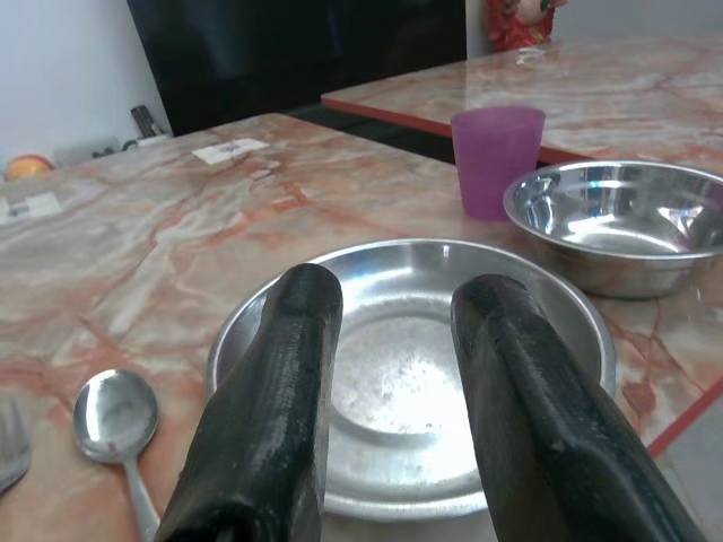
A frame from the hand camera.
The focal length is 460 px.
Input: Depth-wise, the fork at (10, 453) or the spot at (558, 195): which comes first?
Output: The fork at (10, 453) is nearer the lens.
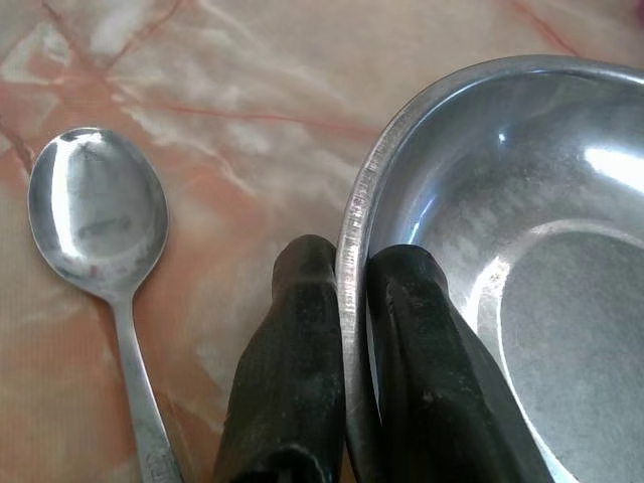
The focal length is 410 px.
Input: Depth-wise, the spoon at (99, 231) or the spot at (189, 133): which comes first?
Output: The spoon at (99, 231) is nearer the lens.
